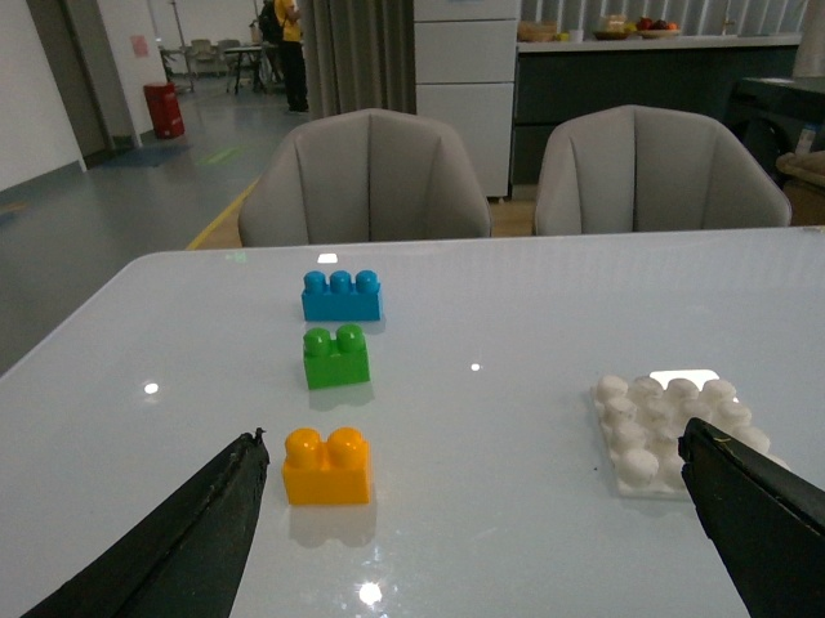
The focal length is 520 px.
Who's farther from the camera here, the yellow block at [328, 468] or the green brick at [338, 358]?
The green brick
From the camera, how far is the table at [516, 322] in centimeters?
63.3 centimetres
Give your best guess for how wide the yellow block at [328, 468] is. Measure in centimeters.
6.5 centimetres
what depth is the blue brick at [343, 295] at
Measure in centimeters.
61.7 centimetres
